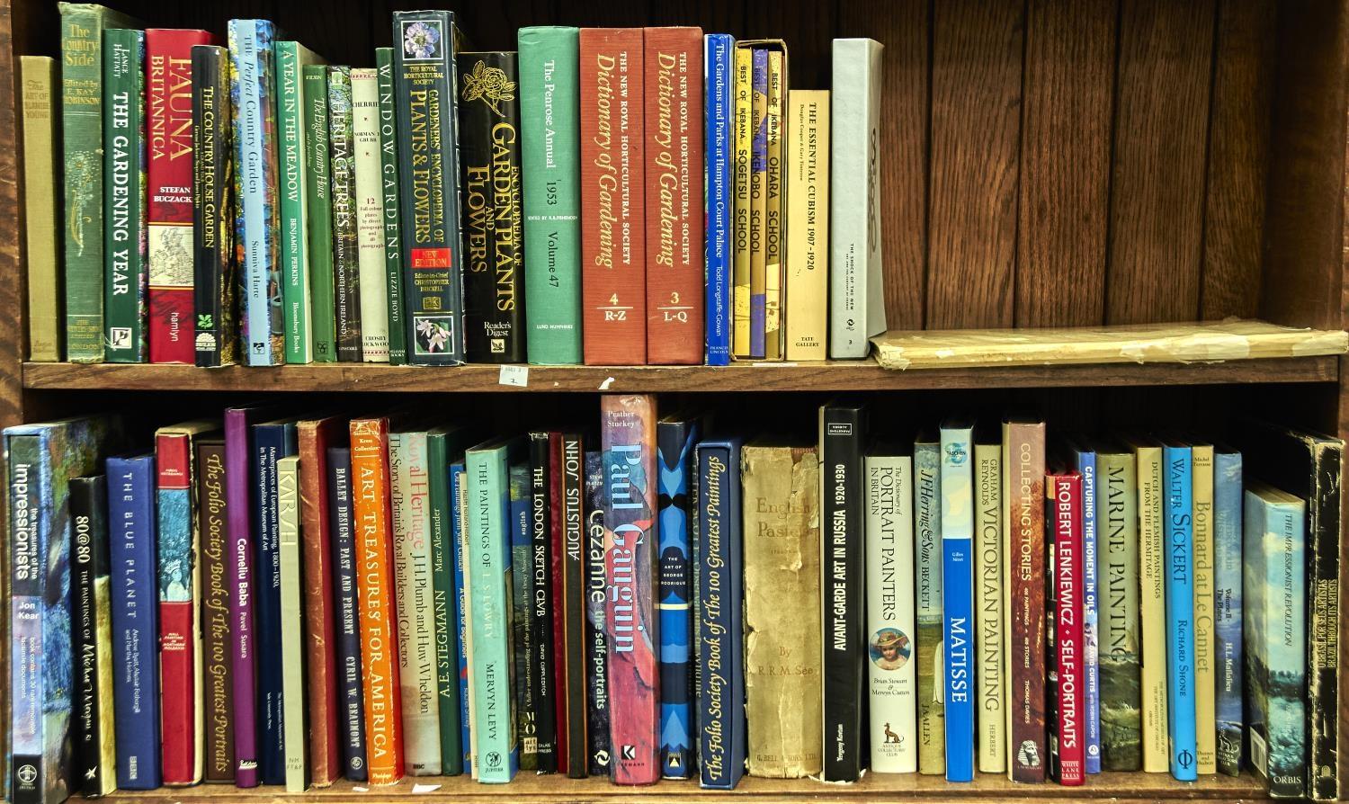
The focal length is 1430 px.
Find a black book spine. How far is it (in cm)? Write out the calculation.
Pixel: (842, 588)
Edge pixels: (842, 405), (844, 780)
Size in the image = sqrt((844 - 842)**2 + (780 - 405)**2) = 375 px
Actual size ~ 30.2 cm
Distance = focal length * actual size / size in the image = 1430 * 30.2 / 375 = 115.2 cm
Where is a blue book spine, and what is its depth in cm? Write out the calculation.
Pixel: (269, 598)
Edge pixels: (269, 423), (269, 784)
Size in the image = 784 - 423 = 361 px
Actual size ~ 29.8 cm
Distance = focal length * actual size / size in the image = 1430 * 29.8 / 361 = 118.0 cm
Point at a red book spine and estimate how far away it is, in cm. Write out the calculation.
Pixel: (320, 599)
Edge pixels: (315, 421), (323, 785)
Size in the image = sqrt((323 - 315)**2 + (785 - 421)**2) = 364 px
Actual size ~ 29.8 cm
Distance = focal length * actual size / size in the image = 1430 * 29.8 / 364 = 117.1 cm
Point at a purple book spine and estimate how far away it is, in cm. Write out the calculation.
Pixel: (242, 591)
Edge pixels: (236, 407), (247, 785)
Size in the image = sqrt((247 - 236)**2 + (785 - 407)**2) = 378 px
Actual size ~ 31.0 cm
Distance = focal length * actual size / size in the image = 1430 * 31.0 / 378 = 117.3 cm
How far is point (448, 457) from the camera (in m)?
1.179
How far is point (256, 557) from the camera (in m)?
1.177
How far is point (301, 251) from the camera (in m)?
1.161
